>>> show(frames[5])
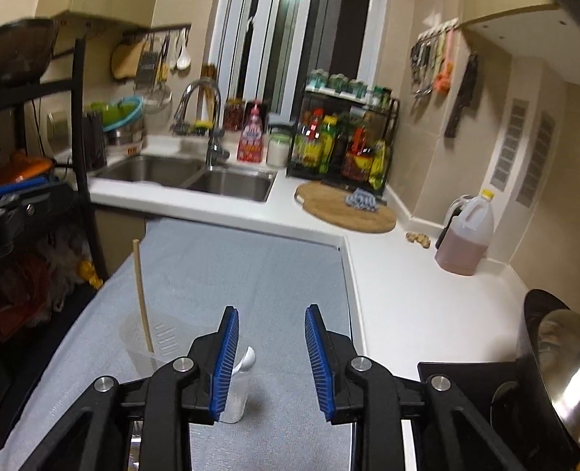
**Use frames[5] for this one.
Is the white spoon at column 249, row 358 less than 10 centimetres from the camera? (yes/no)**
no

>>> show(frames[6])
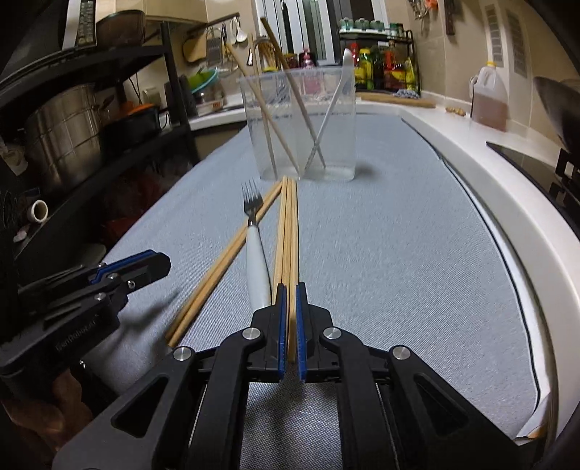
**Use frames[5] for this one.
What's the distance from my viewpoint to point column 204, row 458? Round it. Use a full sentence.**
Point column 204, row 458 appears at a camera distance of 24 centimetres.

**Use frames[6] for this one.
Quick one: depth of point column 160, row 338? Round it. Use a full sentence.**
The camera sees point column 160, row 338 at a depth of 14 centimetres.

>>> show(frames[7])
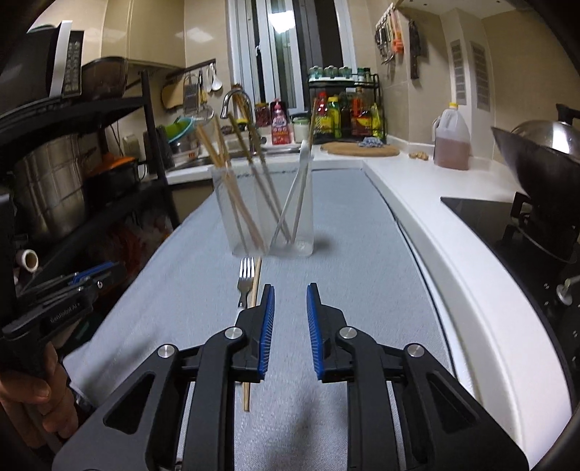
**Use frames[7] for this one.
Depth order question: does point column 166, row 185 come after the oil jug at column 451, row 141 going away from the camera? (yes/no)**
yes

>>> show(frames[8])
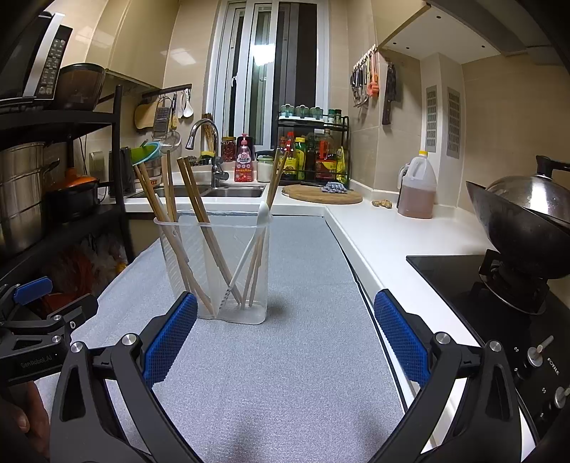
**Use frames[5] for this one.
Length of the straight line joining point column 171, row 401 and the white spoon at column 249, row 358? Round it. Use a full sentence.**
The distance from point column 171, row 401 to the white spoon at column 249, row 358 is 18 centimetres.

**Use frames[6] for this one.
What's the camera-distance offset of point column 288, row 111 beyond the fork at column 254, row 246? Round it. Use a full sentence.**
Compared with the fork at column 254, row 246, point column 288, row 111 is farther from the lens by 5 centimetres.

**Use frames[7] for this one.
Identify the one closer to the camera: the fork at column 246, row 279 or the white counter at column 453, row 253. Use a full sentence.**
Weighing the fork at column 246, row 279 against the white counter at column 453, row 253 for camera distance, the nearer is the white counter.

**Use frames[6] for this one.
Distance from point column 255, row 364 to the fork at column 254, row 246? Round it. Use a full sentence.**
The fork at column 254, row 246 and point column 255, row 364 are 14 centimetres apart.

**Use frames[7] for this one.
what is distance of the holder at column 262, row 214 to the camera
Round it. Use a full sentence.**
The z-distance from the camera to the holder at column 262, row 214 is 33 centimetres.

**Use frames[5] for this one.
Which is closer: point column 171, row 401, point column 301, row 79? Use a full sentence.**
Between point column 171, row 401 and point column 301, row 79, the one that comes first in depth is point column 171, row 401.

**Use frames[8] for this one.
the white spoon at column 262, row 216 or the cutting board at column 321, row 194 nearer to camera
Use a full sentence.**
Looking at the white spoon at column 262, row 216 and the cutting board at column 321, row 194, the camera sits closer to the white spoon.

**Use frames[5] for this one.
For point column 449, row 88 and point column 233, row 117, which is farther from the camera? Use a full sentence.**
Out of point column 449, row 88 and point column 233, row 117, the one further from the camera is point column 233, row 117.

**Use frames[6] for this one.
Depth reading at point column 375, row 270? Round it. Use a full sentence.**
The image puts point column 375, row 270 at a depth of 17 centimetres.

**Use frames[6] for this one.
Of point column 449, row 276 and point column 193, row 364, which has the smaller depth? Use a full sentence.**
The nearer to the camera, of point column 449, row 276 and point column 193, row 364, is point column 193, row 364.

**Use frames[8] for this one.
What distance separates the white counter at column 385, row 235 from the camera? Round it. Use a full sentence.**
The depth of the white counter at column 385, row 235 is 51 centimetres.

